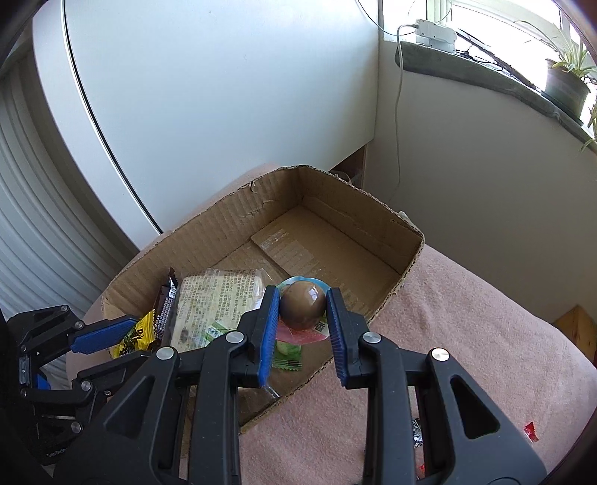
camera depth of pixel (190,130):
24.9 cm.
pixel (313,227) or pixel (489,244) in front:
Pixel (313,227).
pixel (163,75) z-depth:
17.8 cm.
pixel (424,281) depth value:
20.5 cm.
